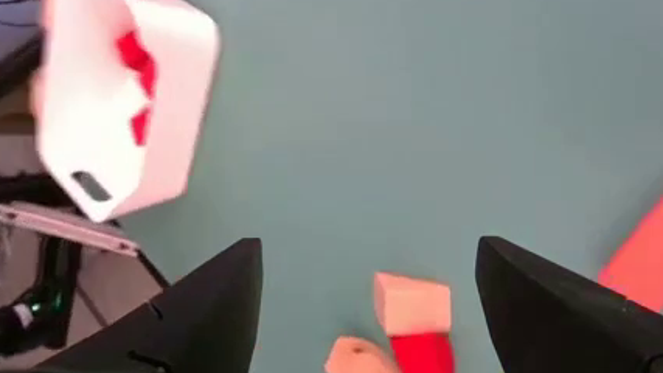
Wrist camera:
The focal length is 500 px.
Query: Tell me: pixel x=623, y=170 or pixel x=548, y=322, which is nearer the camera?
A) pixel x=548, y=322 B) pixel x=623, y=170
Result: A)
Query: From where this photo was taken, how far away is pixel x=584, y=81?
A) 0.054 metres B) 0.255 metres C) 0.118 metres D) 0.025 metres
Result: B)
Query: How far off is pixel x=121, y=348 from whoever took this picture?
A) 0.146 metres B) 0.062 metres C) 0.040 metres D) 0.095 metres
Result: B)
